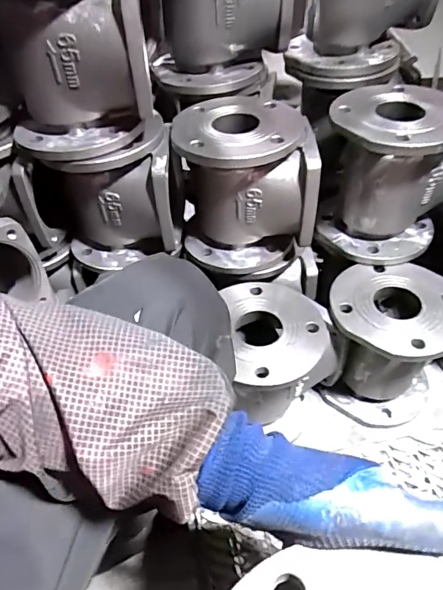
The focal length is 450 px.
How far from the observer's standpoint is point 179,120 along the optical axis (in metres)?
0.63

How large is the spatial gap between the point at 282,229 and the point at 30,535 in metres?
0.49

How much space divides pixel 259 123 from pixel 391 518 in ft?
1.66

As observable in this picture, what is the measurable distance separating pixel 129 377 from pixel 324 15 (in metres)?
0.63

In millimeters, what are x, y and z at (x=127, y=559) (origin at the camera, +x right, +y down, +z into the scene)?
(-127, 360, 600)

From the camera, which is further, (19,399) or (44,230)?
(44,230)

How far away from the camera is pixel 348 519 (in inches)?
9.09

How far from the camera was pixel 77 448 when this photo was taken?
0.24 metres

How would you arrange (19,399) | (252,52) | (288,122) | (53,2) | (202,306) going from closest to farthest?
(19,399) → (202,306) → (53,2) → (288,122) → (252,52)

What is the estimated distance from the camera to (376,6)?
64.0cm

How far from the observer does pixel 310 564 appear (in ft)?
0.81

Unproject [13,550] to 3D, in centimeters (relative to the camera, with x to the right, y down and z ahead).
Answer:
(-13.0, 15.9, 27.3)

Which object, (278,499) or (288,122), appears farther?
(288,122)

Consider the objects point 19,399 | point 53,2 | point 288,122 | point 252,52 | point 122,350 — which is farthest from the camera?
point 252,52

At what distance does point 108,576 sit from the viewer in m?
0.59

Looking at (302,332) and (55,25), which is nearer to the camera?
(55,25)

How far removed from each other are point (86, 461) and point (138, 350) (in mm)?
68

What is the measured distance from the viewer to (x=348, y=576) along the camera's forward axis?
0.24 metres

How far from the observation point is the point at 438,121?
1.873 feet

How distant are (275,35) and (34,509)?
0.67 meters

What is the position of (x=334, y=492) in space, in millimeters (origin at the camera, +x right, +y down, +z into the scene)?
(58, 103, 235)

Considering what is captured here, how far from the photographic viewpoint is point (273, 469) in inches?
9.60

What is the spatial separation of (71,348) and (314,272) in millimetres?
528
